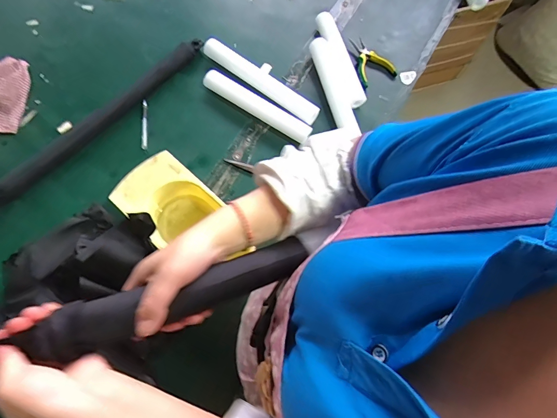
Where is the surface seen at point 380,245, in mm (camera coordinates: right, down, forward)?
(77, 28, 254)

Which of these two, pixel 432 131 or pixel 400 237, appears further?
pixel 432 131

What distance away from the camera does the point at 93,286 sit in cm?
61.7

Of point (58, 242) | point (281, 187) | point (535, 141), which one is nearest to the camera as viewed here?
point (535, 141)

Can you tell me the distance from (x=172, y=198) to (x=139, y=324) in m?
0.433

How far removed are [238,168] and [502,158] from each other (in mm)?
614

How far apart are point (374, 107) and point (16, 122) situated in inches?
34.74

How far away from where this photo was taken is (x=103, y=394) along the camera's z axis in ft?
0.933

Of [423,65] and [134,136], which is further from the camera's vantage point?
[423,65]

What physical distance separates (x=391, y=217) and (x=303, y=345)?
123 mm

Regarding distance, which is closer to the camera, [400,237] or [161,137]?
[400,237]

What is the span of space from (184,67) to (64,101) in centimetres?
31.0

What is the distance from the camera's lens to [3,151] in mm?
794

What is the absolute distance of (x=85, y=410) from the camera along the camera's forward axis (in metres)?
0.275

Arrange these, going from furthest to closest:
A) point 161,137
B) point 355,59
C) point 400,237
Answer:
1. point 355,59
2. point 161,137
3. point 400,237

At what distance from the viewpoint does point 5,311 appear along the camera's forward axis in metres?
0.649

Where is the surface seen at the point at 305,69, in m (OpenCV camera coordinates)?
(0.070, -0.365, 0.878)

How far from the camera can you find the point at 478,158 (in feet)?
0.765

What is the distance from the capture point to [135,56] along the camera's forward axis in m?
0.856

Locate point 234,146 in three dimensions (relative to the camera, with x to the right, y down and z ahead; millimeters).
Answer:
(-105, -150, 806)

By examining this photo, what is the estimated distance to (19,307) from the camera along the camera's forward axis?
65.0 centimetres

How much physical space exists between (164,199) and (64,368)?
44.1 cm

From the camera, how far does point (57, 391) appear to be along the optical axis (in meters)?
0.274
